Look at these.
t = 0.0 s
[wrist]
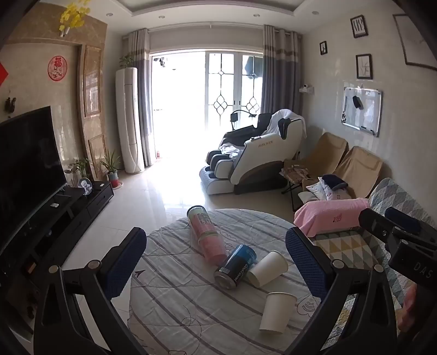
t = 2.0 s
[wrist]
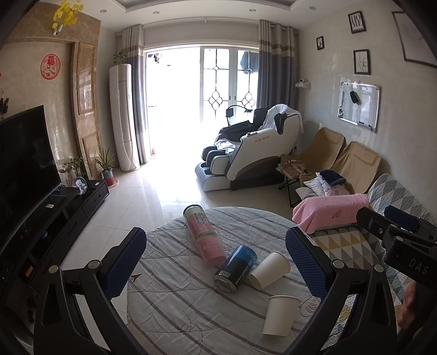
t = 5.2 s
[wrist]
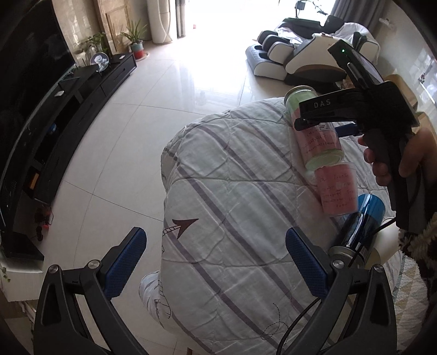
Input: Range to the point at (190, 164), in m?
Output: about 0.23 m
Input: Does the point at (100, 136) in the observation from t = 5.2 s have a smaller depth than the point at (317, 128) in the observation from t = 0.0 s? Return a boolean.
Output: true
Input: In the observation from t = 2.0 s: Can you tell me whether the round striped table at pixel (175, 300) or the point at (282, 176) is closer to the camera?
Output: the round striped table at pixel (175, 300)
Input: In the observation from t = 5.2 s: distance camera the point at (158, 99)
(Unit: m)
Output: about 1.21 m
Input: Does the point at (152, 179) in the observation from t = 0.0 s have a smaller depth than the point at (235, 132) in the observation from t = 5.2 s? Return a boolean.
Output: false
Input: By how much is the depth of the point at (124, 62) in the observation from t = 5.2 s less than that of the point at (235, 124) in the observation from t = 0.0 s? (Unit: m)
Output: 1.19 m
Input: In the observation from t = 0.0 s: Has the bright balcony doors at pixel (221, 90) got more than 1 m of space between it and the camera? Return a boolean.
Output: true
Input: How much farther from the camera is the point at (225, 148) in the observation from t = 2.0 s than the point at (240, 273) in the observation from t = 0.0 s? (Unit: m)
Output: 1.71 m
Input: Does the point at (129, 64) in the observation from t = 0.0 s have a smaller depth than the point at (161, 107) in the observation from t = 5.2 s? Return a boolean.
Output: false
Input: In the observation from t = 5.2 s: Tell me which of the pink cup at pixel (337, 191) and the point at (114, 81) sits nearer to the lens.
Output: the pink cup at pixel (337, 191)
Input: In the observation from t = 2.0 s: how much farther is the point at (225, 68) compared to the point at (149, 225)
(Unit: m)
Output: about 0.92 m
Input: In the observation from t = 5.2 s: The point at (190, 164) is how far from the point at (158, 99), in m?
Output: about 1.25 m
